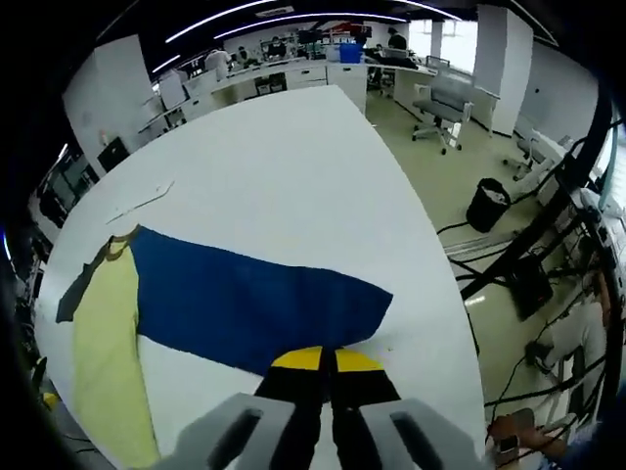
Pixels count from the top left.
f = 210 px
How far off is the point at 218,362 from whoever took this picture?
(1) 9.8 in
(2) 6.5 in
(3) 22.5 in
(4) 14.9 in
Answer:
2
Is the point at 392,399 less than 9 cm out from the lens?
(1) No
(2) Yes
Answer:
2
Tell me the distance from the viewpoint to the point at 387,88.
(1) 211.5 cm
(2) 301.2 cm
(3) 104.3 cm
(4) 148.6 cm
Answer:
2
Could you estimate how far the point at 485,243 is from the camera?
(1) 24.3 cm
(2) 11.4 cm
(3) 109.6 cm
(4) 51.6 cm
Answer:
3
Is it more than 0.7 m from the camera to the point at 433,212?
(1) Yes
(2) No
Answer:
1
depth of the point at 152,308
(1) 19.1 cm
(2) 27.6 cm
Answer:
1
